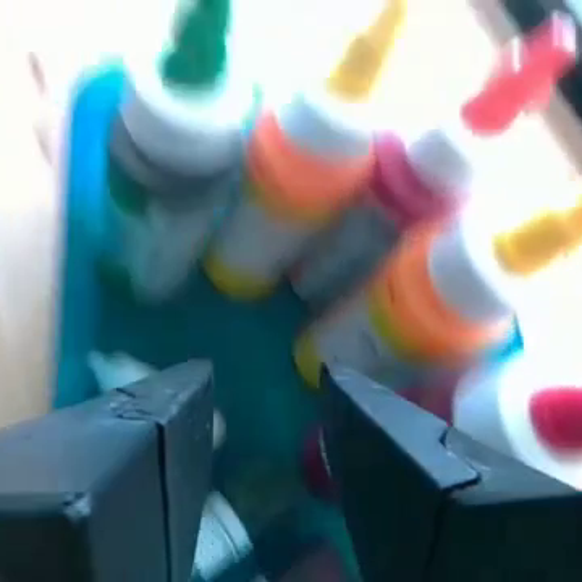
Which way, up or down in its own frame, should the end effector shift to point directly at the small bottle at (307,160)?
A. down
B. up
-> B
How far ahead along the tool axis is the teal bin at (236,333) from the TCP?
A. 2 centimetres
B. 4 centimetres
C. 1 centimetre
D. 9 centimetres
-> D
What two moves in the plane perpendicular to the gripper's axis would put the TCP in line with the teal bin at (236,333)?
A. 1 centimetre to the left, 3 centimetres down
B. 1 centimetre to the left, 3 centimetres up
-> A
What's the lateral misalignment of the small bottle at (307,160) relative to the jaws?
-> 1 centimetre right
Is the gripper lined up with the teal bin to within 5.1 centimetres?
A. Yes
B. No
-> A
